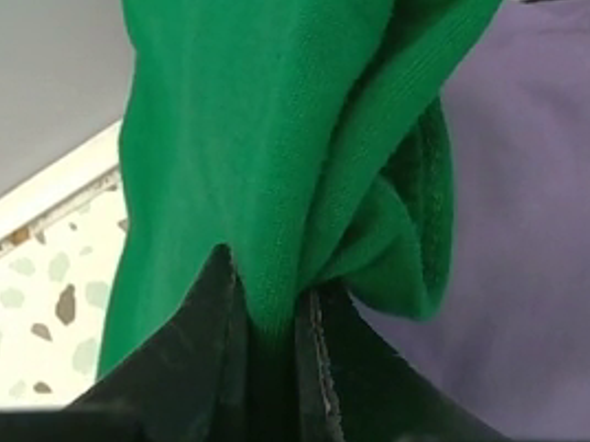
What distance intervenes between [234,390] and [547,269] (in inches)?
9.45

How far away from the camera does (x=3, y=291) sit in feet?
1.490

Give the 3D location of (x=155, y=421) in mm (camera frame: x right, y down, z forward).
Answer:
(-12, 17, 76)

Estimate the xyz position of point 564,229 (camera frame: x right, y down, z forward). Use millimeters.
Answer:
(94, 3, 305)

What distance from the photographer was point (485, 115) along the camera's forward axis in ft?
1.025

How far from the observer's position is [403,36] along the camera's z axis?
0.125 m

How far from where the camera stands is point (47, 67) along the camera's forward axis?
371mm

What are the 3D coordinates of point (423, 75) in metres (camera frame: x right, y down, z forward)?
(0.018, -0.021, 0.123)

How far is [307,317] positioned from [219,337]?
1.2 cm

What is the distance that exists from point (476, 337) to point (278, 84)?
0.213 metres

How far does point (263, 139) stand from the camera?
119 millimetres

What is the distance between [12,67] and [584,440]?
0.355m

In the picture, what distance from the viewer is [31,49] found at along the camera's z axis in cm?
35.1

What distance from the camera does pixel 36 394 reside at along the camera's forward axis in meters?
0.444

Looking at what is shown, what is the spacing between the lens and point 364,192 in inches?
4.81

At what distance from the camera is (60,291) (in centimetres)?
44.4

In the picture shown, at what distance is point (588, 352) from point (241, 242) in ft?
0.700
